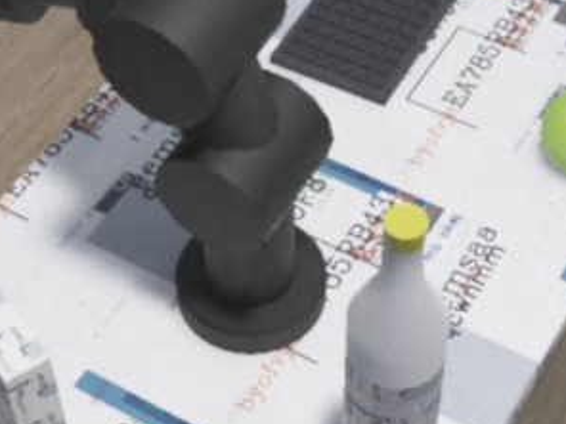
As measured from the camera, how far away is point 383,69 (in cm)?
148.9

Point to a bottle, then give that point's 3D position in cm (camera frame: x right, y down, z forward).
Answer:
[394,358], at (8.0, 10.4, 108.0)

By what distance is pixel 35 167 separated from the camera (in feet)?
4.725

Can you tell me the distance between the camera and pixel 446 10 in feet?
5.081

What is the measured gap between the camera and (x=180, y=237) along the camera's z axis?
1385mm

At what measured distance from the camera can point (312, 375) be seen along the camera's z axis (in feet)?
4.241

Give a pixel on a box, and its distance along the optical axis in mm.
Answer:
(18, 388), 1097 mm

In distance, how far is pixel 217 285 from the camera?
4.231 feet

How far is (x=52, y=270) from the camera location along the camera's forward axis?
1365mm
